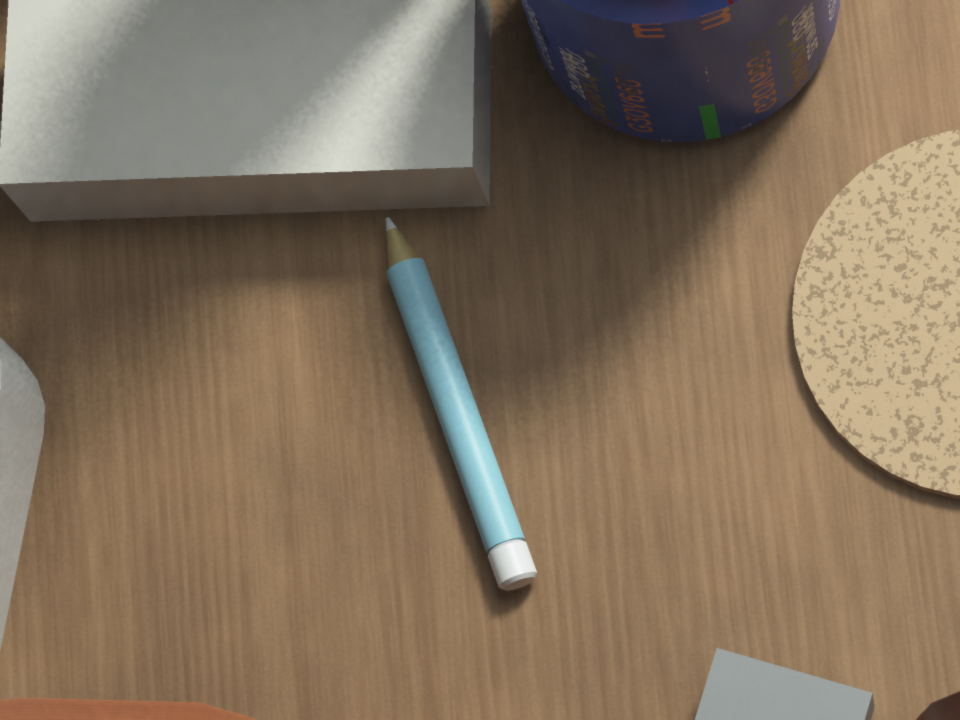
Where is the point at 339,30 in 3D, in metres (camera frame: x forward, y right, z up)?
(0.810, -0.035, 0.082)

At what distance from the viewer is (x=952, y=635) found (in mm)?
775

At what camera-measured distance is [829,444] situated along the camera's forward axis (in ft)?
2.601

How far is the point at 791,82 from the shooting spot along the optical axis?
0.803 meters

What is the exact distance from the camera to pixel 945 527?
78.3cm

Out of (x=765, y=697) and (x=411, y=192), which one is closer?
(x=765, y=697)

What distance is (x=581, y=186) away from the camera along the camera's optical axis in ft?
2.692

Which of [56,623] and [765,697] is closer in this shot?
[765,697]

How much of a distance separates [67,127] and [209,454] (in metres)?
0.089

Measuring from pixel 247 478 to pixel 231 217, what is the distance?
0.069 meters

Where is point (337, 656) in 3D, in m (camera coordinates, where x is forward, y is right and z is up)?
(0.796, -0.035, -0.073)

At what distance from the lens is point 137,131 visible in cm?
81.0

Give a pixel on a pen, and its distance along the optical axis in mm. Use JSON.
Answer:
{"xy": [458, 415], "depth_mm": 798}

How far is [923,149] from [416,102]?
12.6 centimetres

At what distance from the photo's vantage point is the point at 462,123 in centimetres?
79.8

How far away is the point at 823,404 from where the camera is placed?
0.792m

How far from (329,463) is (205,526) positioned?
0.114 feet

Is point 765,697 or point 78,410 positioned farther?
point 78,410
